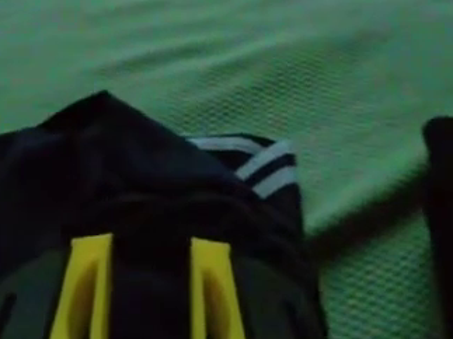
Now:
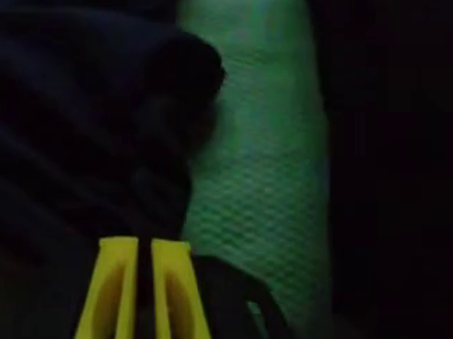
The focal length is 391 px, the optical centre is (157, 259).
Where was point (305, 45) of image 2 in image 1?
out of view
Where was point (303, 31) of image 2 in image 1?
out of view
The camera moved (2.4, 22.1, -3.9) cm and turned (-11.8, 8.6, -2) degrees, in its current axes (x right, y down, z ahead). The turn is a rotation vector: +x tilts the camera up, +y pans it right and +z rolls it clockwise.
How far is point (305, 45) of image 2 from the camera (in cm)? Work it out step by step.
In image 1: out of view, so can't triangulate
Depth ~ 26.6 cm
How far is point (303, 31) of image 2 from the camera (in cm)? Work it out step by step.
In image 1: out of view, so can't triangulate
Depth ~ 26.9 cm
